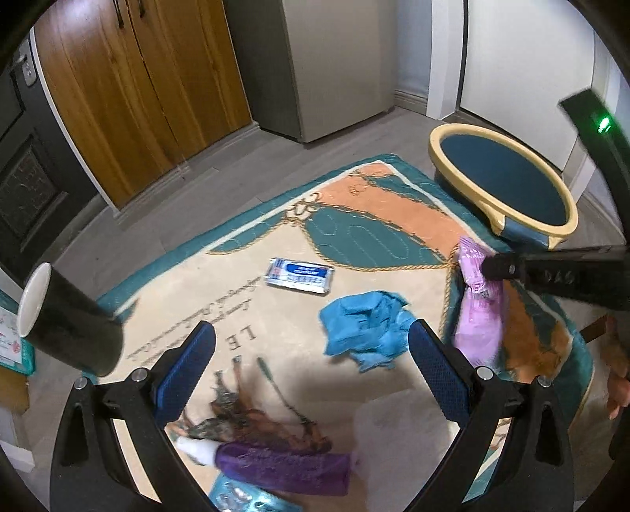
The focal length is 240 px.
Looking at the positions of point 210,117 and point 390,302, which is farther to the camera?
point 210,117

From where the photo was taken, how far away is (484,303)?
0.503ft

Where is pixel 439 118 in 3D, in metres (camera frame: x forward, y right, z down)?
(0.877, 0.592, -0.652)

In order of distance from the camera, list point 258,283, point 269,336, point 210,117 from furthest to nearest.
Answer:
1. point 210,117
2. point 258,283
3. point 269,336

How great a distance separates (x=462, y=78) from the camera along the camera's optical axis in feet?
2.77

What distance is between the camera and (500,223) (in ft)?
0.62

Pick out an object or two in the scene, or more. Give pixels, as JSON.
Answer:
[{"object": "purple tube", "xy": [284, 469]}, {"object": "foil blister pack", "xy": [240, 497]}]

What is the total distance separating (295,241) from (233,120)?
744 mm

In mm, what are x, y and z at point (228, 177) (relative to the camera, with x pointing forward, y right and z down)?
(739, -276, -268)

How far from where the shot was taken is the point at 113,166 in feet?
1.71

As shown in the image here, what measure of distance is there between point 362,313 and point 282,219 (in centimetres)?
14.8

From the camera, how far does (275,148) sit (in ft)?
2.65

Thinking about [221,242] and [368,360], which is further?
[221,242]

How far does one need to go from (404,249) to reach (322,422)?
0.17 meters

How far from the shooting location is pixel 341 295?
0.20 meters

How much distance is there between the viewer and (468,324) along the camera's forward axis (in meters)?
0.15

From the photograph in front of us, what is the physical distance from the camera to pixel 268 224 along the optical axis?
0.26m

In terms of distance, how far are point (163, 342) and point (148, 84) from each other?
2.386 ft
